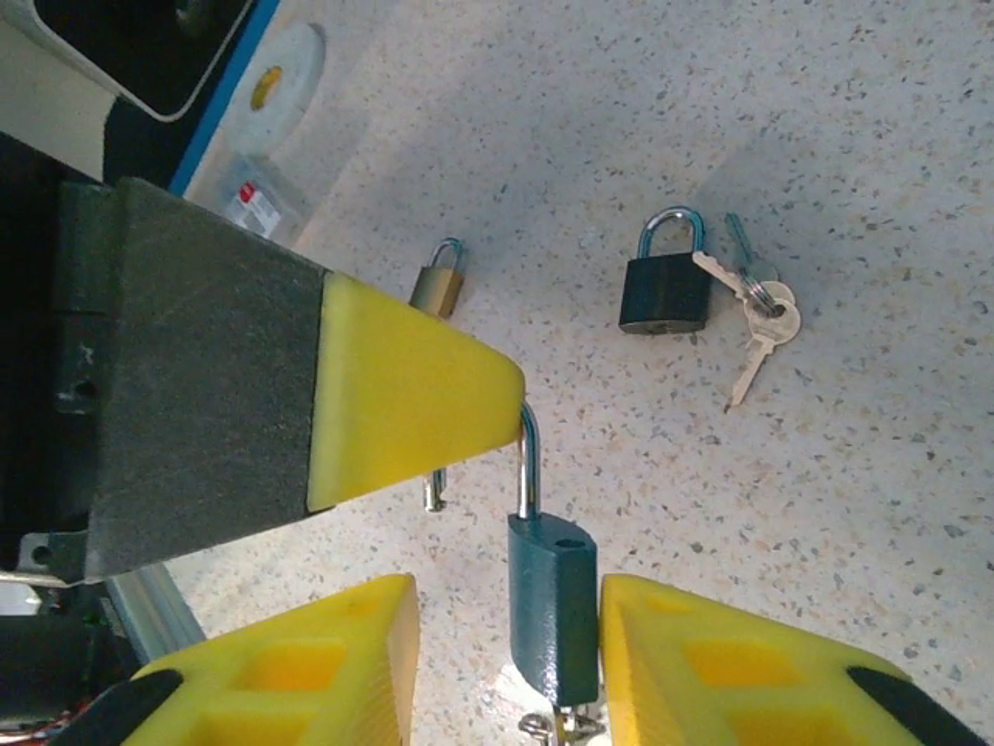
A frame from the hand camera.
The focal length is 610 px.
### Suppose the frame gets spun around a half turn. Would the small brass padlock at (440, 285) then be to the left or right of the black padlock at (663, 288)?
Right

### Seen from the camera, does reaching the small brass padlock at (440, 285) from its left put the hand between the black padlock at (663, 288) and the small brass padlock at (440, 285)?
No

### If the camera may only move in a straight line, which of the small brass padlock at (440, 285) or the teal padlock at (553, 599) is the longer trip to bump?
The small brass padlock

